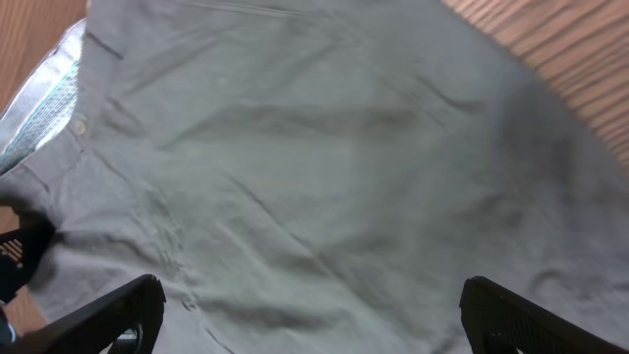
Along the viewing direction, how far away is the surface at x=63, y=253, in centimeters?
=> 42.0cm
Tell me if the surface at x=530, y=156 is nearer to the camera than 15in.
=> yes
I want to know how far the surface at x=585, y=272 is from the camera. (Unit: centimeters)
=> 20.7cm
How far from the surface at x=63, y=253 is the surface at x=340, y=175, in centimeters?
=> 40.5cm
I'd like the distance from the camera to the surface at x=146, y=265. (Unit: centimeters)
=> 36.2cm
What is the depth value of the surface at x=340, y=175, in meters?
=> 0.252m
